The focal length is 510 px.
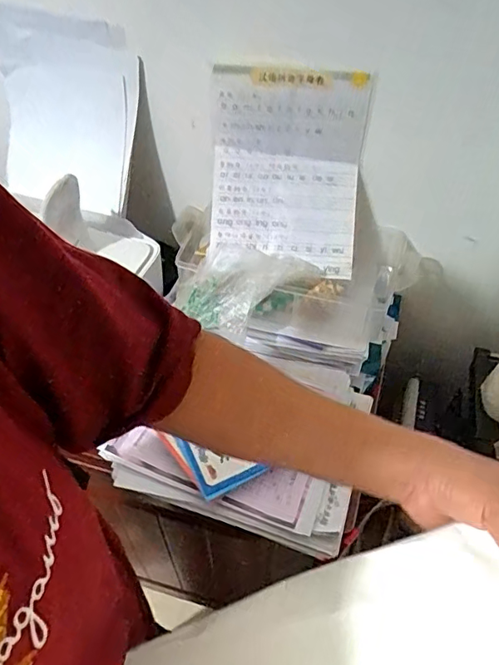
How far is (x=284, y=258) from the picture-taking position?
77.0 centimetres

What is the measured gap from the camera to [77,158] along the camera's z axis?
84.8 cm

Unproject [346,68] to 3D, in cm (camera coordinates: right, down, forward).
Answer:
(12.6, -34.3, 66.4)

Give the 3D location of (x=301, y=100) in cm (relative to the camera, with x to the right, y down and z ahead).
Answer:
(7.3, -32.6, 71.7)

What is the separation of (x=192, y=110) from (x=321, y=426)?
0.564 metres

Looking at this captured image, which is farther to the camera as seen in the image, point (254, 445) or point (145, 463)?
point (145, 463)

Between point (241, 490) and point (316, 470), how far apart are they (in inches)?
12.18

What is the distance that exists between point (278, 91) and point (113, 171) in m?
0.300

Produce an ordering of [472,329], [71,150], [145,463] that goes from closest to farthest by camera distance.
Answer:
[145,463] → [71,150] → [472,329]

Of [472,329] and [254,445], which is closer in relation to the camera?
[254,445]

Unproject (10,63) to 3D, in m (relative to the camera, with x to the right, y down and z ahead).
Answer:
(-0.374, -0.421, 0.801)

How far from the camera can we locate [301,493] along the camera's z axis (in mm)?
653

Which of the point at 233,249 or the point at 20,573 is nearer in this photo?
the point at 20,573

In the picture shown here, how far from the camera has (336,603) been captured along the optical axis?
0.326 meters

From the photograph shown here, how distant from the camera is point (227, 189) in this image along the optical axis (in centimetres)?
77.7

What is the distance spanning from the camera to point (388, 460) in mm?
354

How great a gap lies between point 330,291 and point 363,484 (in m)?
0.428

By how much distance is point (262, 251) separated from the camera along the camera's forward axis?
0.751 metres

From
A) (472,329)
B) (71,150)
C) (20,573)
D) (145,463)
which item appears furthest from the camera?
(472,329)

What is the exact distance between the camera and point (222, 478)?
66.4 centimetres

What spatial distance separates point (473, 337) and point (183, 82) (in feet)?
2.376

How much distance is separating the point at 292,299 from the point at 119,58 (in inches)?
16.96

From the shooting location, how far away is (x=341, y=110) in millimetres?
703
